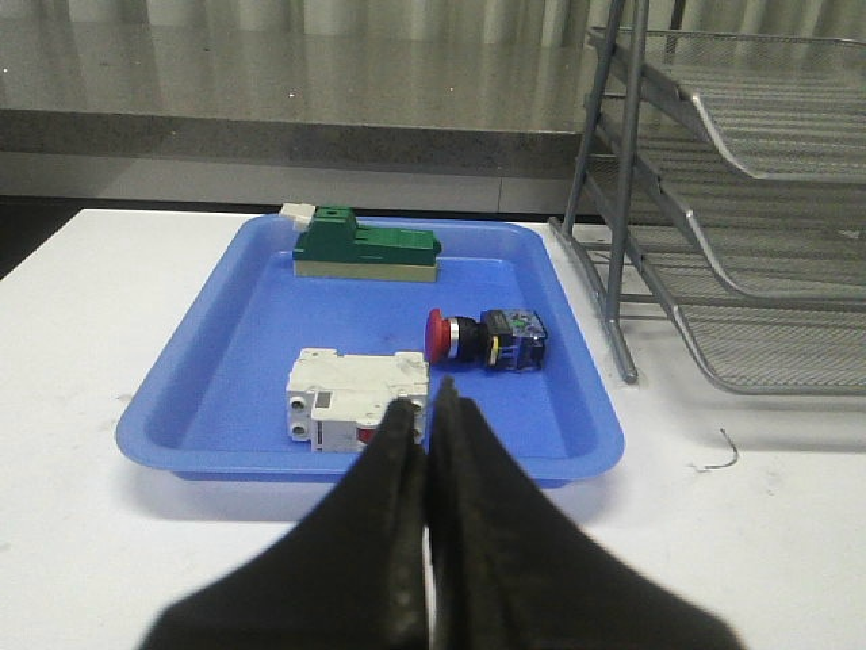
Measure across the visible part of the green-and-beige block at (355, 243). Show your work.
Physical size ≈ 11.9 cm
Edges: (299, 241), (442, 248)
Size in pixels = √((442 − 299)² + (248 − 241)²) = 143 px
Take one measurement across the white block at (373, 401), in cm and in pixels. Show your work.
Physical size ≈ 7.4 cm
Edges: (287, 399), (425, 403)
Size in pixels = √((425 − 287)² + (403 − 399)²) = 138 px
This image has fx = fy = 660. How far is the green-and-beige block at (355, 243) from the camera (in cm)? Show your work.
Distance = focal length × physical size / size in pixels = 660 × 11.9 / 143 = 54.9 cm
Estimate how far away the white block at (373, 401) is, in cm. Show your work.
Distance = focal length × physical size / size in pixels = 660 × 7.4 / 138 = 35.4 cm
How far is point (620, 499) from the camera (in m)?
0.353
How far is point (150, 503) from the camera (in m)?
0.334
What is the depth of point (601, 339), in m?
0.496
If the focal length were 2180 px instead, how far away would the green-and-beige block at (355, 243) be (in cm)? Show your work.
Distance = focal length × physical size / size in pixels = 2180 × 11.9 / 143 = 181.4 cm
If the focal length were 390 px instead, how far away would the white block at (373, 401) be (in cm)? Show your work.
Distance = focal length × physical size / size in pixels = 390 × 7.4 / 138 = 20.9 cm
